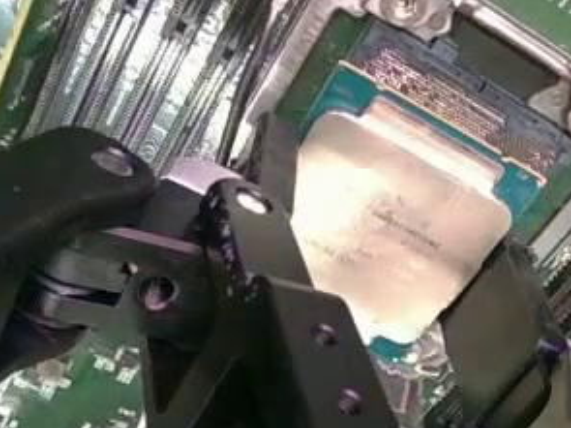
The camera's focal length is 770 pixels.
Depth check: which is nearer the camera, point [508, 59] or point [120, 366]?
point [508, 59]
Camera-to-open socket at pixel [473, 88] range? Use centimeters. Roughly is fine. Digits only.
15
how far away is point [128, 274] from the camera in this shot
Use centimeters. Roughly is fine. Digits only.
10
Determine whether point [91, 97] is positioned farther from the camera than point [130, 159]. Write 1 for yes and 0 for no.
1
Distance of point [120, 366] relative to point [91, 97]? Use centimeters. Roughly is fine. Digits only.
8
